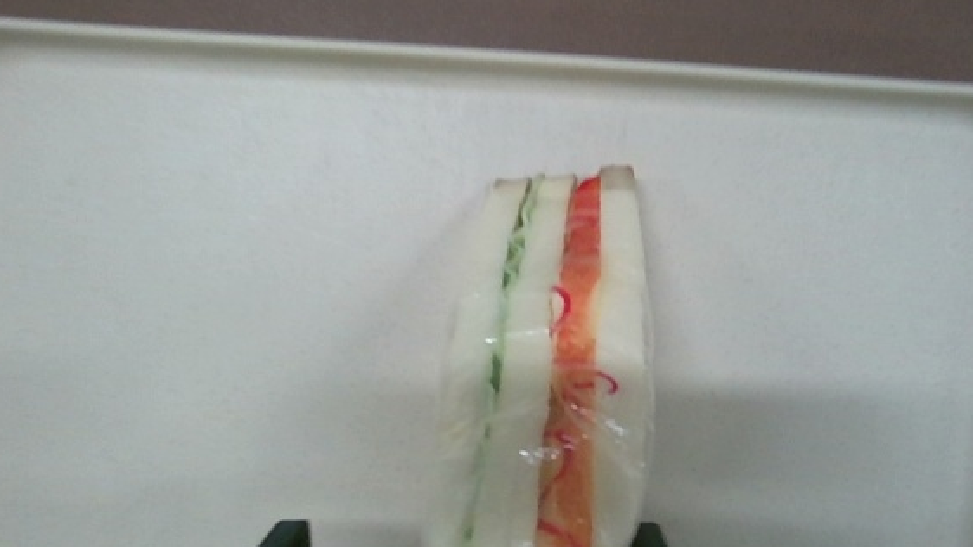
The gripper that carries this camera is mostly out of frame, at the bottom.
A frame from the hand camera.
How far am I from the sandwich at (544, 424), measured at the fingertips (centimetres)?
Around 4.1 cm to the sandwich at (544, 424).
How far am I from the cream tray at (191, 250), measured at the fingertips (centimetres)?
Around 13.9 cm to the cream tray at (191, 250).
